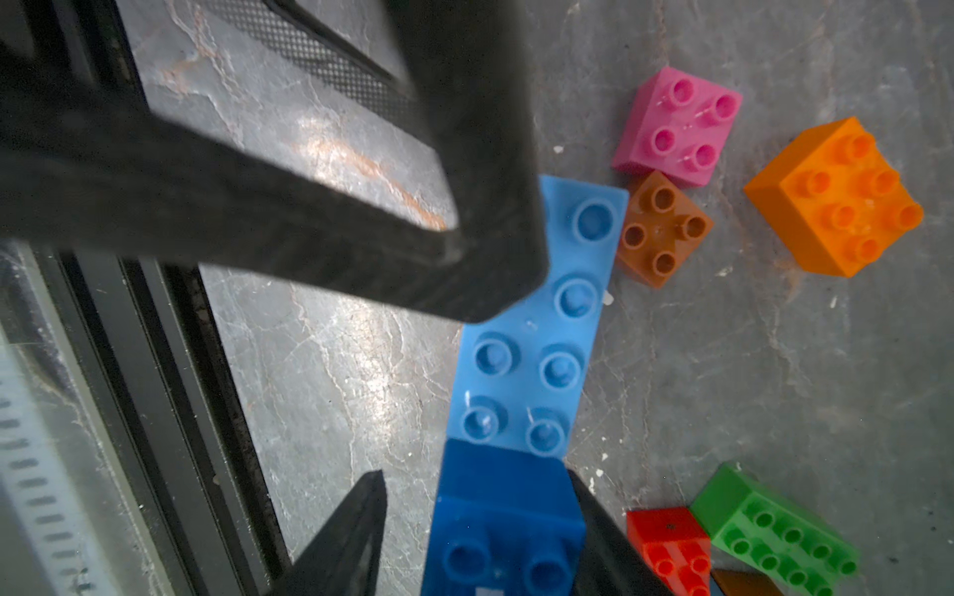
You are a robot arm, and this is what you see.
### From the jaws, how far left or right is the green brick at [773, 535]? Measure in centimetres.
Right 14.3 cm

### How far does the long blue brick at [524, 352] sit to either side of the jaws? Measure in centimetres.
Right 1.3 cm

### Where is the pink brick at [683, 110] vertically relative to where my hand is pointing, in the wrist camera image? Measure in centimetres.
Up 9.0 cm

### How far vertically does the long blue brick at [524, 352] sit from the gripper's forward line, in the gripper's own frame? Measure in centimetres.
Up 4.1 cm

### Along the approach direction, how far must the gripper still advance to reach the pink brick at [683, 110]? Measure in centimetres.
Approximately 7.6 cm

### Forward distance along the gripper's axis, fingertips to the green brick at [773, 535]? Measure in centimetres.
Approximately 3.2 cm

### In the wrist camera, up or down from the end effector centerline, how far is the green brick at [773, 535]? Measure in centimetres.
Down 7.6 cm

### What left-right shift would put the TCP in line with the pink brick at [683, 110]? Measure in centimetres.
Right 7.8 cm

